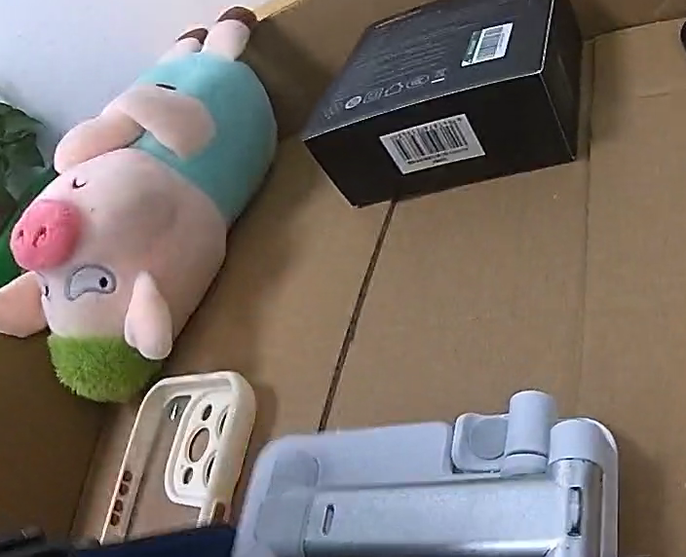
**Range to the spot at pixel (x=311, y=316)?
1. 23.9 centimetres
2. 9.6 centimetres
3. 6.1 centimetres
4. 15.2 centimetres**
1

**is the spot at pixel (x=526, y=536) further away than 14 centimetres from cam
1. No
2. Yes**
1

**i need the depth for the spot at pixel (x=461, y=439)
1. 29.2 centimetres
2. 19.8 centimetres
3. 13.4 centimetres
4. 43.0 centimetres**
3

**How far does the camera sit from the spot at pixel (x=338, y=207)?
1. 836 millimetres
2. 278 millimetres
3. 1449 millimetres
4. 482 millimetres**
2

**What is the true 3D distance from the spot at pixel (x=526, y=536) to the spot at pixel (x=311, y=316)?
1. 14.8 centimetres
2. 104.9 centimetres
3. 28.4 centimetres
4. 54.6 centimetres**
1

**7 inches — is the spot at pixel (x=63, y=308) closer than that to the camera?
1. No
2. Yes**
1

